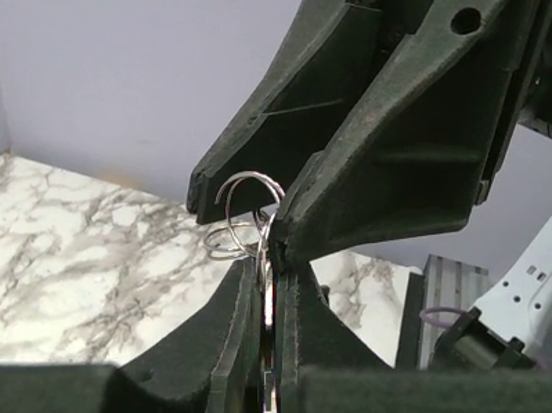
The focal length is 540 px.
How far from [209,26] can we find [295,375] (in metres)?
0.748

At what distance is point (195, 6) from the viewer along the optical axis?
752mm

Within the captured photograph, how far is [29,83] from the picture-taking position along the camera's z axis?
89.6 cm

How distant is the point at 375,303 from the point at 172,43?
0.469 metres

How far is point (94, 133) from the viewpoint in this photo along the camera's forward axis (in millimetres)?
906

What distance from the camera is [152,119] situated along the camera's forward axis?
861 mm

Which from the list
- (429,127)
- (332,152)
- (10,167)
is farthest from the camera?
(10,167)

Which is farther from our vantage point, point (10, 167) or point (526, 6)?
point (10, 167)

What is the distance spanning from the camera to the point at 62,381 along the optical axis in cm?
3.4

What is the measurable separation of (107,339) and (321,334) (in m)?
0.585

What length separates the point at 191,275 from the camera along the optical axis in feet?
2.417

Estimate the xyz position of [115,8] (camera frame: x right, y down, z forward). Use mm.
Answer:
(-231, -285, 789)

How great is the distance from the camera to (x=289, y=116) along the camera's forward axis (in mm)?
159

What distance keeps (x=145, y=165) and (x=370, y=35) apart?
2.519ft

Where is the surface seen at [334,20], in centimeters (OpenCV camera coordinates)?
(1.8, -5.6, 16.3)

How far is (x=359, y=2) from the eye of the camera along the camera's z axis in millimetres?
171

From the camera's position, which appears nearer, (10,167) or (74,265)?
(74,265)
